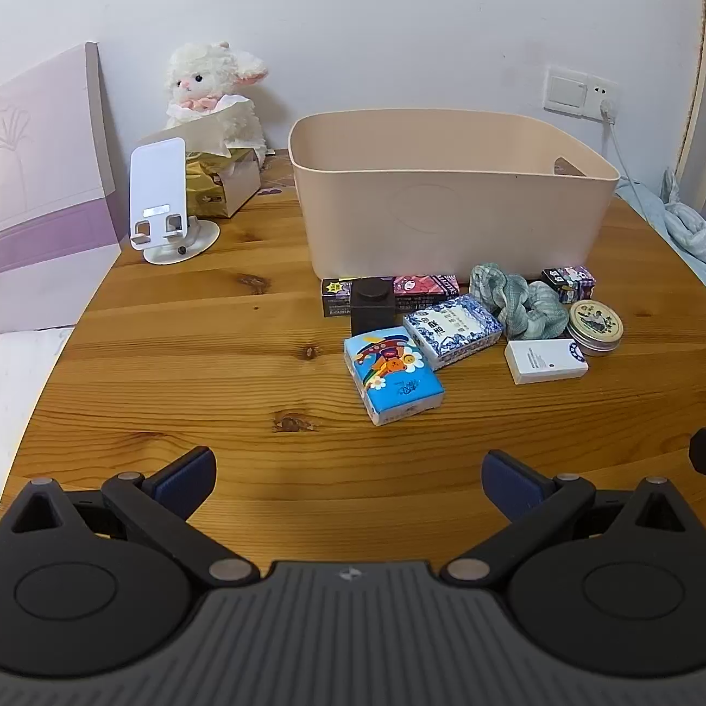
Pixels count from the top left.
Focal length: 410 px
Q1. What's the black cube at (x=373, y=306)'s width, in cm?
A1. The black cube at (x=373, y=306): about 3.3 cm.

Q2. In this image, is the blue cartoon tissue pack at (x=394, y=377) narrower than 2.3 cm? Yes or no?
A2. No.

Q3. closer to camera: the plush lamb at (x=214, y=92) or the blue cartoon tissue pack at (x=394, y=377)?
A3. The blue cartoon tissue pack, I think.

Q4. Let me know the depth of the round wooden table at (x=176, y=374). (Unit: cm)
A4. 30.5 cm or so.

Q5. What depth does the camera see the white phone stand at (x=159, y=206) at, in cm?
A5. 37.0 cm.

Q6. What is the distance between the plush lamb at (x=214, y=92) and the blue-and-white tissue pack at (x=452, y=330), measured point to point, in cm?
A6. Roughly 48.7 cm.

